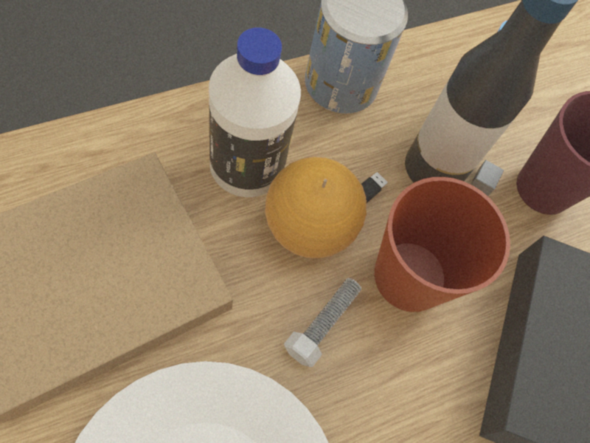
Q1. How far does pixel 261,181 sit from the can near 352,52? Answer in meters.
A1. I get 0.132 m.

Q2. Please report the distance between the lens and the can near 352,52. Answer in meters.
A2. About 0.513 m from the camera.

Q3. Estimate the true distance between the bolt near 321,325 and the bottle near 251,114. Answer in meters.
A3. Just about 0.175 m.

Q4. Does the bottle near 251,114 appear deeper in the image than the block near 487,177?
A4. Nope.

